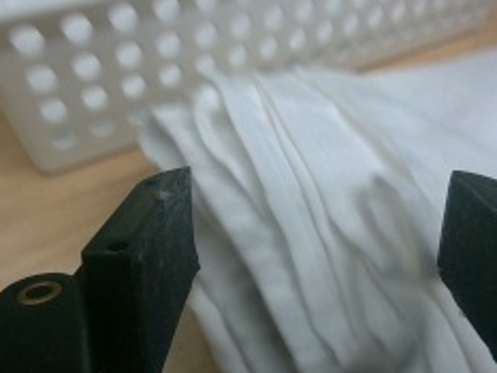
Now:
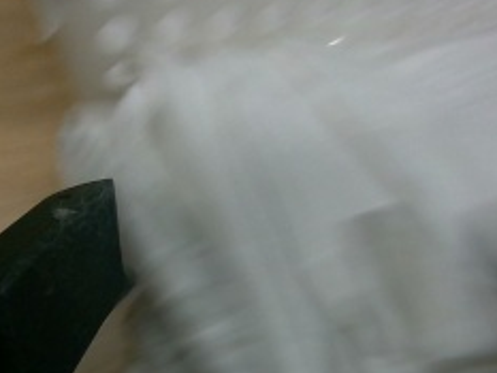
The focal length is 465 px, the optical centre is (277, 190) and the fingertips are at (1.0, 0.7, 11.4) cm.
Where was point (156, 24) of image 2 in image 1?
[12, 37]
